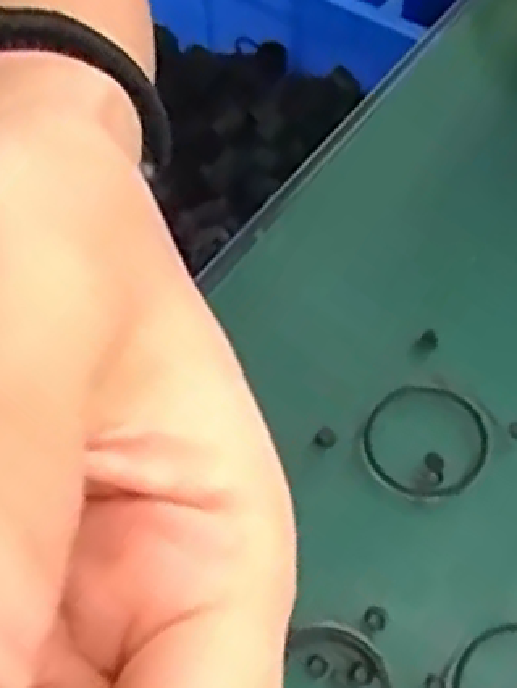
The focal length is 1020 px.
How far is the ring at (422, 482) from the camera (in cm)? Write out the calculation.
Edges: (358, 442), (491, 442)
Actual span ≈ 3.7 cm
Apparent span = 491 − 358 = 133 px
Distance = focal length × actual span ÷ apparent span = 1020 × 3.7 ÷ 133 = 28.4 cm
